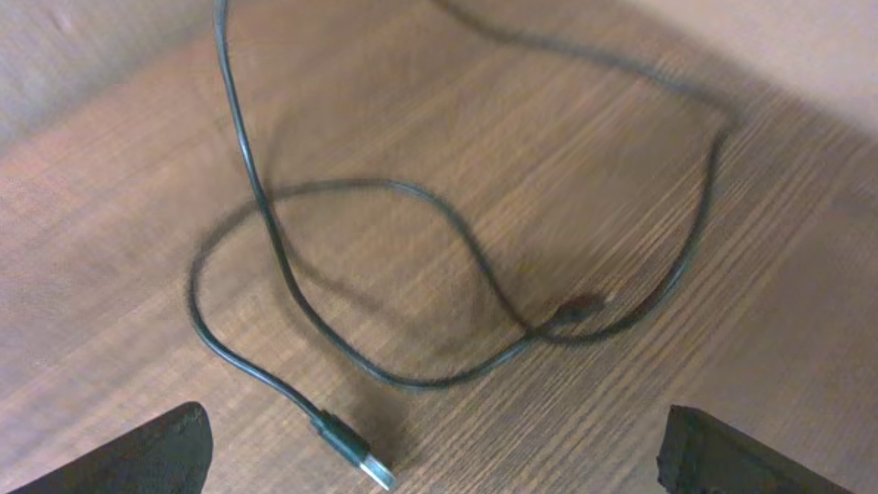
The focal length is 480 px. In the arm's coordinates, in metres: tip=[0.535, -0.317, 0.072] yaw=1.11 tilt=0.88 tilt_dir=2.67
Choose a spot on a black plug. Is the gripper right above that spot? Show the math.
Black plug: at (335, 431)
Where the gripper would land: (440, 452)
Gap right in the picture ≈ -0.035 m
Gap up in the picture ≈ 0.006 m
Picture right, in the arm's axes = (cos(yaw), sin(yaw)) = (cos(1.11), sin(1.11)) = (0.445, 0.896)
Picture up, in the arm's axes = (-sin(yaw), cos(yaw)) = (-0.896, 0.445)
Move = gap right * picture right + gap up * picture up = -0.035 * (0.445, 0.896) + 0.006 * (-0.896, 0.445) = (-0.021, -0.029) m
Target = tip + move = (0.535, -0.317) + (-0.021, -0.029) = (0.514, -0.346) m
Length of the move = sqrt((-0.021)^2 + (-0.029)^2) = 0.036 m
Lined up (within 0.02 m)? 0.036 >= 0.02, so no
